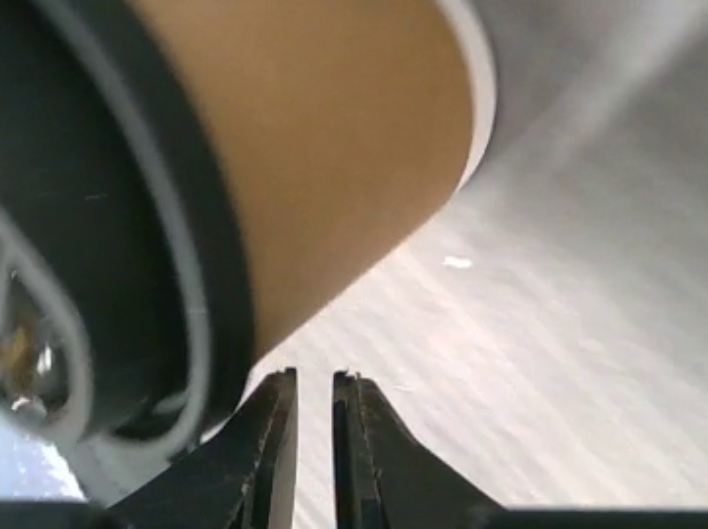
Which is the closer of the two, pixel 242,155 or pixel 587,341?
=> Pixel 242,155
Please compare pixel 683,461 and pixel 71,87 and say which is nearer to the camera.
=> Pixel 71,87
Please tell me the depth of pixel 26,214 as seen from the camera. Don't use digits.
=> Nine centimetres
